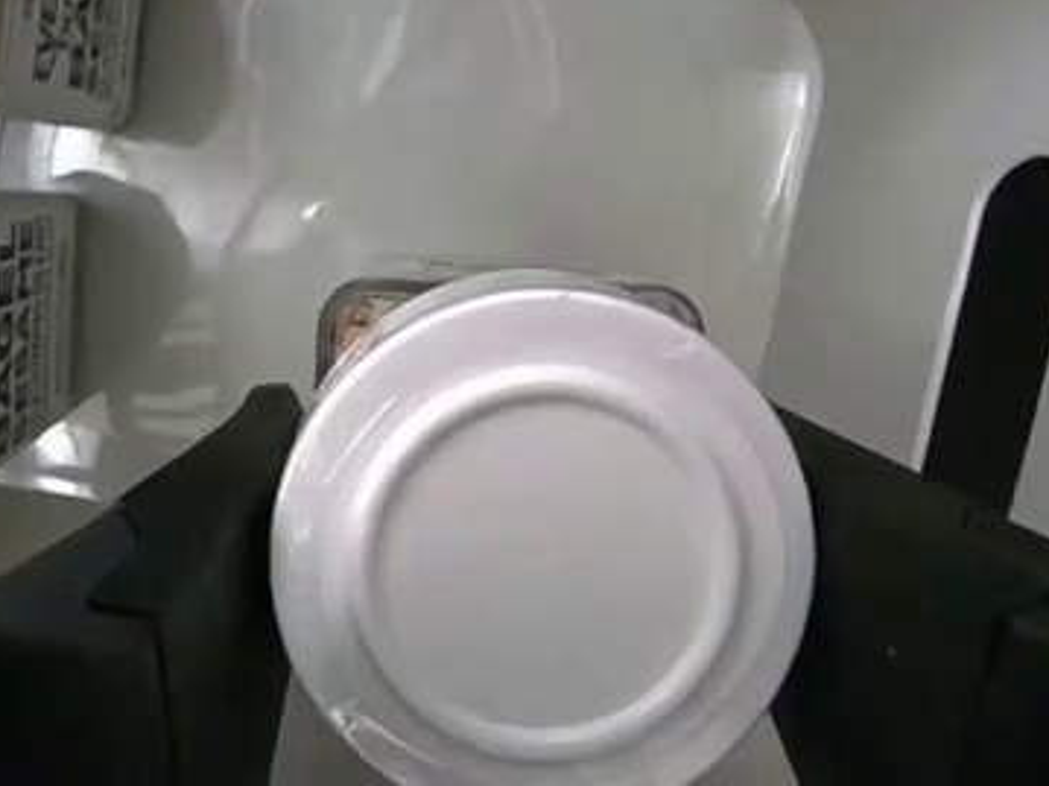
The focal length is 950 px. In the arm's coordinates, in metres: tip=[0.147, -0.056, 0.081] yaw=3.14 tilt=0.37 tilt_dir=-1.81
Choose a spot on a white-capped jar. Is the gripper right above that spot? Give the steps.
White-capped jar: at (539, 562)
Where the gripper would land: (502, 434)
Error right in the picture ~ -0.004 m
Error up in the picture ~ -0.004 m
Picture right, in the arm's axes = (cos(yaw), sin(yaw)) = (cos(3.14), sin(3.14)) = (-1.000, 0.002)
Picture up, in the arm's axes = (-sin(yaw), cos(yaw)) = (-0.002, -1.000)
Move = error right * picture right + error up * picture up = -0.004 * (-1.000, 0.002) + (-0.004) * (-0.002, -1.000) = (0.004, 0.004) m
Target = tip + move = (0.147, -0.056) + (0.004, 0.004) = (0.151, -0.052) m
Length of the move = sqrt(0.004**2 + 0.004**2) = 0.006 m
Lined up (within 0.02 m)? 0.006 < 0.02, so yes
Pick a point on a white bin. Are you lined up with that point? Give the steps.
White bin: at (989, 83)
Where the gripper would land: (502, 434)
Error right in the picture ~ 0.076 m
Error up in the picture ~ 0.046 m
Picture right, in the arm's axes = (cos(yaw), sin(yaw)) = (cos(3.14), sin(3.14)) = (-1.000, 0.002)
Picture up, in the arm's axes = (-sin(yaw), cos(yaw)) = (-0.002, -1.000)
Move = error right * picture right + error up * picture up = 0.076 * (-1.000, 0.002) + 0.046 * (-0.002, -1.000) = (-0.076, -0.046) m
Target = tip + move = (0.147, -0.056) + (-0.076, -0.046) = (0.071, -0.102) m
Length of the move = sqrt((-0.076)**2 + (-0.046)**2) = 0.089 m
Lined up (within 0.02 m)? 0.089 >= 0.02, so no
